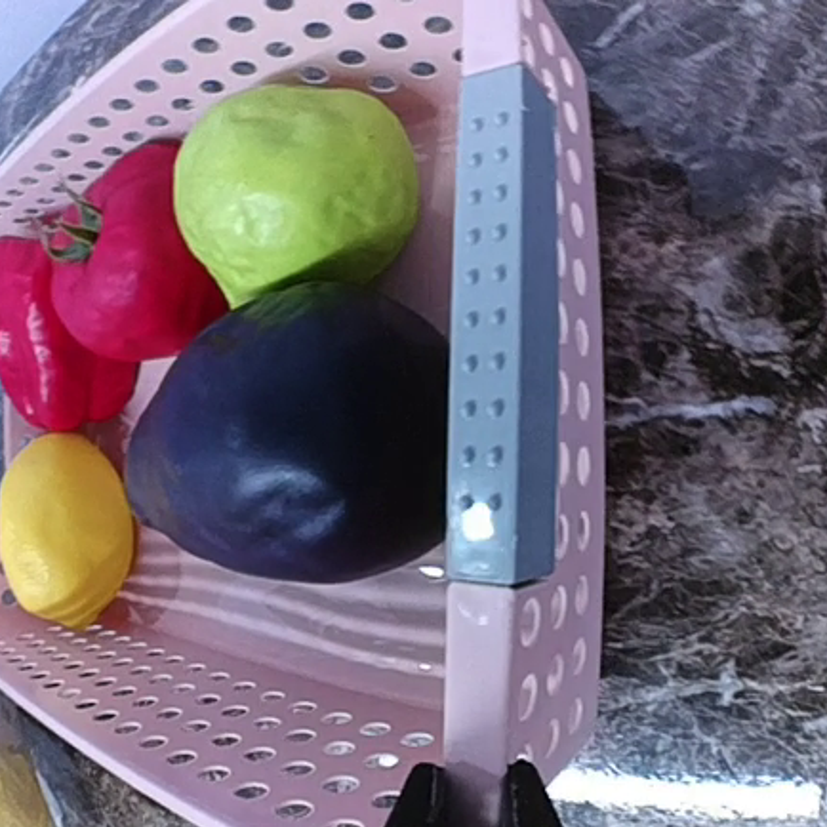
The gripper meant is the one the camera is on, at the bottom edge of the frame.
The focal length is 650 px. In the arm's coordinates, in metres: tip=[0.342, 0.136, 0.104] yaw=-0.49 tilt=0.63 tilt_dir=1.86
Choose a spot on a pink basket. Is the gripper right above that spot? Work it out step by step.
Pink basket: at (271, 709)
Spot straight below the gripper: (474, 790)
Error right in the picture ≈ -0.093 m
Error up in the picture ≈ -0.023 m, ignoring height (the point only appears above the landing spot because of the viewpoint)
Picture right, in the arm's axes = (cos(yaw), sin(yaw)) = (cos(-0.49), sin(-0.49)) = (0.882, -0.471)
Picture up, in the arm's axes = (-sin(yaw), cos(yaw)) = (0.471, 0.882)
Move = error right × picture right + error up × picture up = -0.093 × (0.882, -0.471) + (-0.023) × (0.471, 0.882) = (-0.093, 0.024) m
New position = tip + move = (0.342, 0.136) + (-0.093, 0.024) = (0.249, 0.160) m
Distance to move = √((-0.093)² + 0.024²) = 0.096 m
Lined up (within 0.02 m)? 0.096 ≥ 0.02, so no
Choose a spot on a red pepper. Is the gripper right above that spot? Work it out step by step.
Red pepper: at (136, 296)
Spot straight below the gripper: (474, 790)
Error right in the picture ≈ -0.137 m
Error up in the picture ≈ 0.104 m
Picture right, in the arm's axes = (cos(yaw), sin(yaw)) = (cos(-0.49), sin(-0.49)) = (0.882, -0.471)
Picture up, in the arm's axes = (-sin(yaw), cos(yaw)) = (0.471, 0.882)
Move = error right × picture right + error up × picture up = -0.137 × (0.882, -0.471) + 0.104 × (0.471, 0.882) = (-0.072, 0.156) m
New position = tip + move = (0.342, 0.136) + (-0.072, 0.156) = (0.270, 0.292) m
Distance to move = √((-0.072)² + 0.156²) = 0.172 m
Lined up (within 0.02 m)? 0.172 ≥ 0.02, so no
